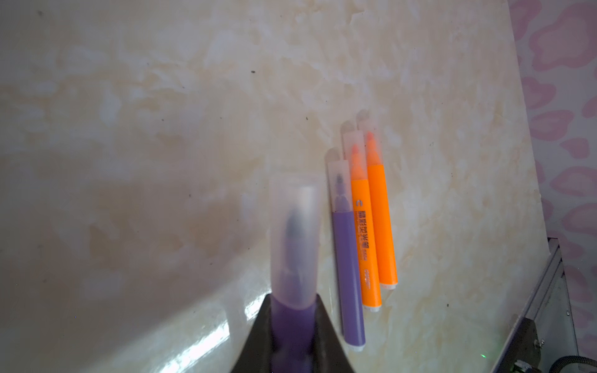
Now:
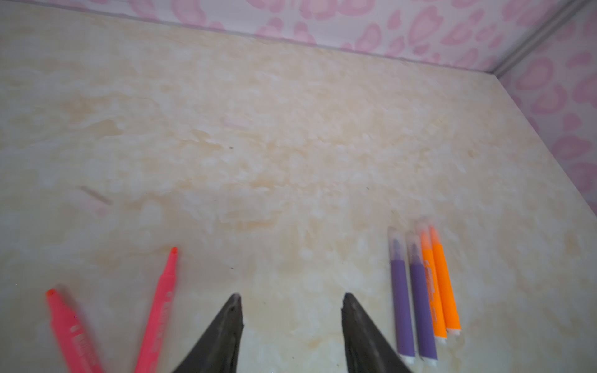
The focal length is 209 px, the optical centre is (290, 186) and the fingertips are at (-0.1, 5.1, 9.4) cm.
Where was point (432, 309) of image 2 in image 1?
[365, 274]
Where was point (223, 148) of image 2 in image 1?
out of view
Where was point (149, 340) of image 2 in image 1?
out of view
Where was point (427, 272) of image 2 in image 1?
[360, 220]
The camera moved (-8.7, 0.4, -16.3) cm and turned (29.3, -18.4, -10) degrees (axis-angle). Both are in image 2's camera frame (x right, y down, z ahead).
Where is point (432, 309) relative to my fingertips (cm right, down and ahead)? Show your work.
In image 1: (365, 274)
Lens distortion: small
Corrected for the turn = (365, 274) rotated by (-29.3, 18.4, 10) degrees = (491, 553)
Parallax in y = 553 - 309 = 244 px
Pixels from centre = 553 - 186 = 367 px
Depth = (focal length * move down - pixels from centre * move ahead) / parallax = (209 * 0.4 - 367 * (-16.3)) / 244 = (83.6 - (-5982.1)) / 244 = 6065.7 / 244 = 24.9 cm
Right of the camera: about 17.0 cm
Down from the camera: about 13.8 cm
Offset = (right, down, depth) - fingertips = (17.0, 13.8, 24.9) - (-0.1, 5.1, 9.4) = (17.1, 8.7, 15.5) cm
Between the fingers? no
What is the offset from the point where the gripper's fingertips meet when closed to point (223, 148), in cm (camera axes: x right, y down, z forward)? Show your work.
In image 1: out of view, so can't triangulate
Depth by eye: about 29.0 cm
Right of the camera: about -9.3 cm
Down from the camera: about -4.9 cm
Offset = (right, down, depth) - fingertips = (-9.3, -4.9, 29.0) - (-0.1, 5.1, 9.4) = (-9.2, -10.0, 19.6) cm
Between the fingers? no
